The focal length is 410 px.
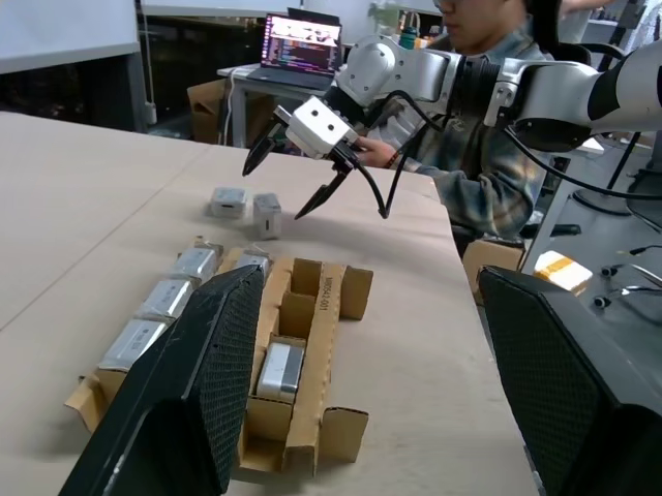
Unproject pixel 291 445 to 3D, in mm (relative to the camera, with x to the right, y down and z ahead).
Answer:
(-21, 104, 214)

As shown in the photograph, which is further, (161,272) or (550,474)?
(161,272)

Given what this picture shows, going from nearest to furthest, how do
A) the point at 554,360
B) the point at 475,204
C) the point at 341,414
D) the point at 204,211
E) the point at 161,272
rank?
the point at 554,360 → the point at 341,414 → the point at 161,272 → the point at 204,211 → the point at 475,204

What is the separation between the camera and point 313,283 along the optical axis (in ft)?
1.137

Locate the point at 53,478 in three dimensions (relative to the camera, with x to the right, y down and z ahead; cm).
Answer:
(-14.6, 12.1, 21.1)

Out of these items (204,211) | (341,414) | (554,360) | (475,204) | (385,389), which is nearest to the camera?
(554,360)

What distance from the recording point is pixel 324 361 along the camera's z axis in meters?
0.256

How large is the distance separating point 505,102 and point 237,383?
371mm

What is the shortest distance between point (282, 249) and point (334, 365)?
0.169m

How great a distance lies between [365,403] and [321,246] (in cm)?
20.9

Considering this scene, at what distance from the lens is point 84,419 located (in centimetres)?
22.5

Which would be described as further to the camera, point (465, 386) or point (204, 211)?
point (204, 211)

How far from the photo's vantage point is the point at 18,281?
344 millimetres

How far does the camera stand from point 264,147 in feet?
1.425

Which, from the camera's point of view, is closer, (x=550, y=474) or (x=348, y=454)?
(x=550, y=474)

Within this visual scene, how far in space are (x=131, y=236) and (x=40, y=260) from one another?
0.277 ft

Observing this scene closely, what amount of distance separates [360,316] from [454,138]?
643 mm

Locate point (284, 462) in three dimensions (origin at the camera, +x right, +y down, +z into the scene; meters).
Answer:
(-0.026, 0.122, 0.231)

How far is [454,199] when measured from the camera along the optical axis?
0.830 m

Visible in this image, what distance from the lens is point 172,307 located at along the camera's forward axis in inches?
10.76

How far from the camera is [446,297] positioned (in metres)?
0.406

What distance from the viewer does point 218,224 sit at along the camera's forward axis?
470 mm

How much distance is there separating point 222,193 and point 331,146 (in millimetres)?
190
